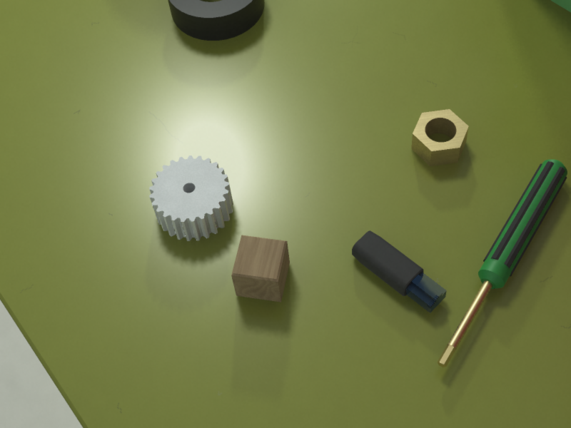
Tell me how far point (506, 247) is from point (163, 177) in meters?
0.174

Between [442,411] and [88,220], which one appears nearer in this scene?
[442,411]

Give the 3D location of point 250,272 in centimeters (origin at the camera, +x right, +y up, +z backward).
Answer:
(-1.6, -2.8, -43.2)

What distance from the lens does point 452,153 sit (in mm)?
477

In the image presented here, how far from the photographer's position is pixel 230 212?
477 millimetres

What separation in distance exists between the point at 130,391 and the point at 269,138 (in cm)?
15.8

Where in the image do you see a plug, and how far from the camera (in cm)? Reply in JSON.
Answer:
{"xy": [397, 270], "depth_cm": 43.9}

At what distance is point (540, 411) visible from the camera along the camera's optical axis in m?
0.410

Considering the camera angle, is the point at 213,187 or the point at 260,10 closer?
the point at 213,187

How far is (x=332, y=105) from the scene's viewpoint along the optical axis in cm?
51.1

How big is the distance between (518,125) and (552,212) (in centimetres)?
5.7

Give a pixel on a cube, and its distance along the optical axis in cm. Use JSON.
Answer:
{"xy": [260, 268], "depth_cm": 43.3}

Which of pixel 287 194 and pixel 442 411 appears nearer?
pixel 442 411

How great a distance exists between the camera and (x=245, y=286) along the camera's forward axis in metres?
0.440

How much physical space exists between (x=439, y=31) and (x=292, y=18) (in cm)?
8.7

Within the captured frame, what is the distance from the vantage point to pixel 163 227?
0.471m

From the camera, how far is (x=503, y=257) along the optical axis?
0.437 metres

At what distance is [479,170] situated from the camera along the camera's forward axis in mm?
481

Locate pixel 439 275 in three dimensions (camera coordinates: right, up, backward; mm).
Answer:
(75, -30, -450)
